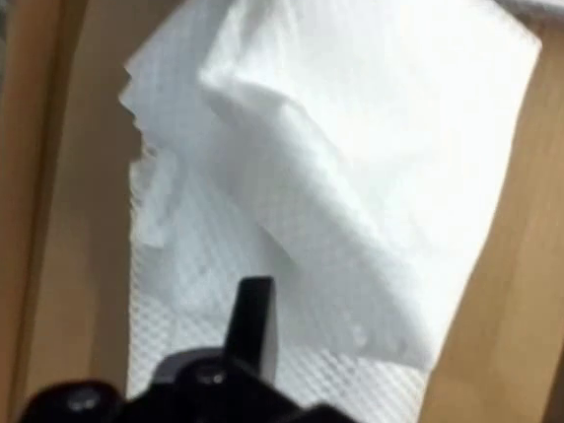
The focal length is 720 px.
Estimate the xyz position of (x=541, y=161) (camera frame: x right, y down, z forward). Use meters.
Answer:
(0.133, -0.026, 0.361)

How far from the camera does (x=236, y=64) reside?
276 mm

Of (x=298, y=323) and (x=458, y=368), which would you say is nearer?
(x=298, y=323)

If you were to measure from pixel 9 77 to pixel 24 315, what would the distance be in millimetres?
131

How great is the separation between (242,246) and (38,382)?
0.511ft

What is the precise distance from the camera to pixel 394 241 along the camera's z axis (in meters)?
0.303

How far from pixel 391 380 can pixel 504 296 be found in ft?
0.263

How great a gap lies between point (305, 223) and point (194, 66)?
0.254 feet

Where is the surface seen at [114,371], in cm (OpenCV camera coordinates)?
(-8.9, 8.6, 39.6)

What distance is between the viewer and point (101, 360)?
39.6 centimetres

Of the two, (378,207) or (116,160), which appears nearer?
(378,207)

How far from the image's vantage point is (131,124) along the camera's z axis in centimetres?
37.3

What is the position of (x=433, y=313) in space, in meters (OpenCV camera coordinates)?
(0.064, 0.043, 0.299)

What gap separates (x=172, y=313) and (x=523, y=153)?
192 mm

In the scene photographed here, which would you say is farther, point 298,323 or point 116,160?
point 116,160

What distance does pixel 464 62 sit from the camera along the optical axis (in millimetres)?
300

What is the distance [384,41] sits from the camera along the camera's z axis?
287 millimetres

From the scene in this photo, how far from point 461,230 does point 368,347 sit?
6.4 centimetres

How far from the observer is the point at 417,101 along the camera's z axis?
0.961 feet

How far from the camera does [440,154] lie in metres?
0.301

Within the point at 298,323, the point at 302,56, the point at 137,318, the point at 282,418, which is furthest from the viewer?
the point at 137,318

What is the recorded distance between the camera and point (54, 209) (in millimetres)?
384

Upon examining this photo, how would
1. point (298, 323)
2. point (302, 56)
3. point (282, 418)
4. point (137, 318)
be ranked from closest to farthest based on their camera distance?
point (282, 418)
point (302, 56)
point (298, 323)
point (137, 318)
